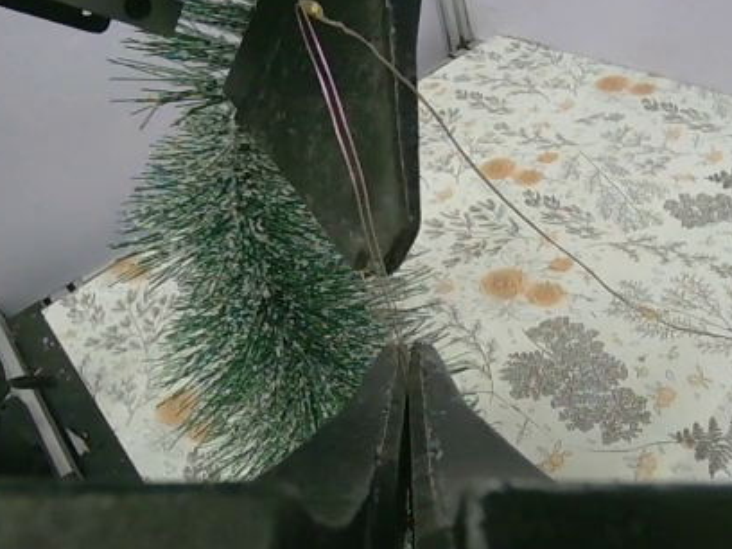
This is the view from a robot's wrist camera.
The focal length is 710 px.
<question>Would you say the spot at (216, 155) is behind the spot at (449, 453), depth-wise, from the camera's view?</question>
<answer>yes</answer>
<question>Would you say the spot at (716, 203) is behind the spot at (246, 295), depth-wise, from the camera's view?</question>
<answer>yes</answer>
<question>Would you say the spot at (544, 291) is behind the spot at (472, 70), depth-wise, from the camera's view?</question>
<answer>no</answer>
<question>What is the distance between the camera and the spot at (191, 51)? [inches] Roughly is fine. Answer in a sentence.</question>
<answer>That's 9 inches.</answer>
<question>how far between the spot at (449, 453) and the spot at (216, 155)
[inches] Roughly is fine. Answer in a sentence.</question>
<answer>I'd say 7 inches.</answer>
